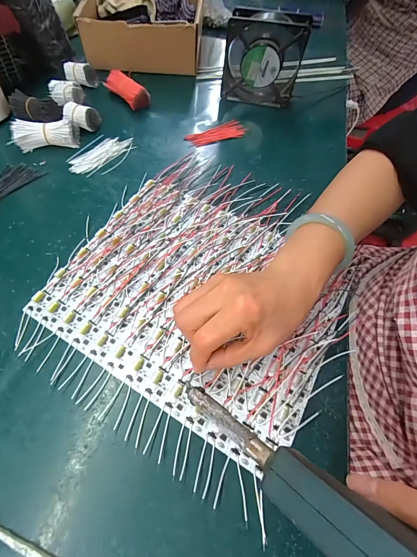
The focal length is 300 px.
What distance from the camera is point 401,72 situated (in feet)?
2.858

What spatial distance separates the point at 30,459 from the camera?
23.5 centimetres

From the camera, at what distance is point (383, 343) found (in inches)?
13.19

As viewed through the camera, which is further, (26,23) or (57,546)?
(26,23)

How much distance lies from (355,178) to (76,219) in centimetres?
33.8

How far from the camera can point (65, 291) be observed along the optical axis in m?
0.314

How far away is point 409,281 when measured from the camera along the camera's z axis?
26.3cm

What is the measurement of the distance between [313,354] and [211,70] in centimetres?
55.2

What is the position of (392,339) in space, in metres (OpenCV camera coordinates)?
(0.182, 0.060, 0.325)

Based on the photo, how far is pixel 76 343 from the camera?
0.941ft

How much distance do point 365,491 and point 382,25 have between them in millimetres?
1103

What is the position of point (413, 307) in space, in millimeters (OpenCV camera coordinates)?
(158, 21, 254)

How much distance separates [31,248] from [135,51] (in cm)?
41.3

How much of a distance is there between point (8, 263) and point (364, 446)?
0.442 metres

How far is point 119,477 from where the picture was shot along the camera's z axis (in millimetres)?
240

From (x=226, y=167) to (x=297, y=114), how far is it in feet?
0.626

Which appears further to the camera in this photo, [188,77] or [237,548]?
[188,77]

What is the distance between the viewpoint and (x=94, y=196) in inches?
15.31

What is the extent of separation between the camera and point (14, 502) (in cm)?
21.9

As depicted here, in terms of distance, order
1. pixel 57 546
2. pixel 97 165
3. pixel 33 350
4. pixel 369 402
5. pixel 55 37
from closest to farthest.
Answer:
pixel 57 546
pixel 33 350
pixel 369 402
pixel 97 165
pixel 55 37

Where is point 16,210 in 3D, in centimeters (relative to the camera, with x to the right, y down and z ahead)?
(-25.4, -9.1, 36.0)

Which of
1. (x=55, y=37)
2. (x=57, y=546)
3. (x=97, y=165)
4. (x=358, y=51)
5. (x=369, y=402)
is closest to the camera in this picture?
(x=57, y=546)

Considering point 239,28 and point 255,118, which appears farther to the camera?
point 255,118
